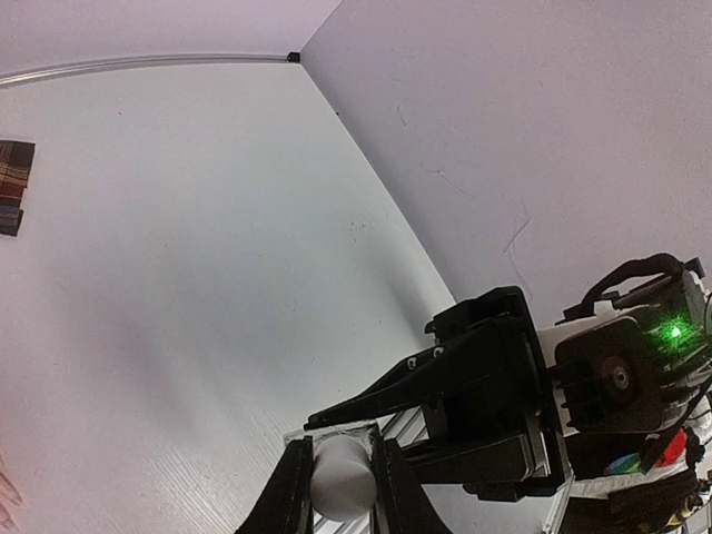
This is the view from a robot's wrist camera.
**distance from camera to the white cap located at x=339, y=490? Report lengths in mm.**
68 mm

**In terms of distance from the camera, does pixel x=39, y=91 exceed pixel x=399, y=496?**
yes

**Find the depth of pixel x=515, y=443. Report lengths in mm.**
128 mm

